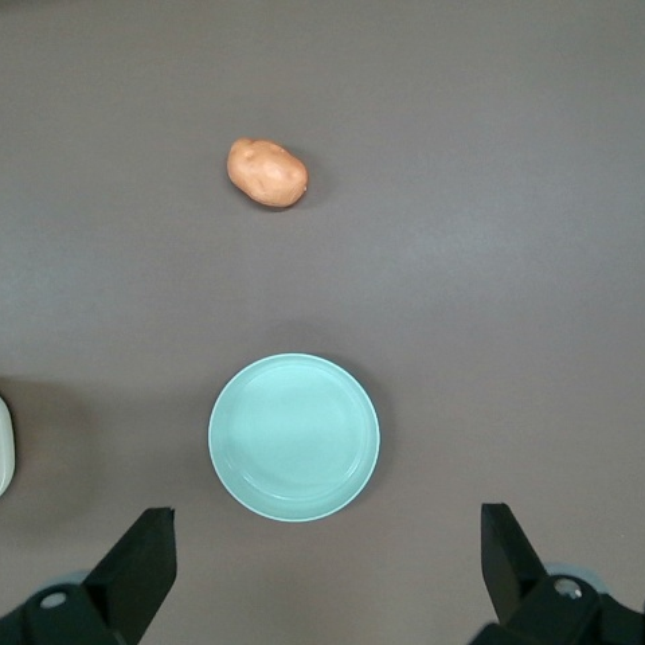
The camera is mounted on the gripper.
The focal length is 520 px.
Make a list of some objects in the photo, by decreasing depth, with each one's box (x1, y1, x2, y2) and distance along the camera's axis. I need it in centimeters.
- turquoise plate: [208, 353, 380, 521], 62.1 cm
- brown potato: [227, 138, 308, 207], 56.2 cm

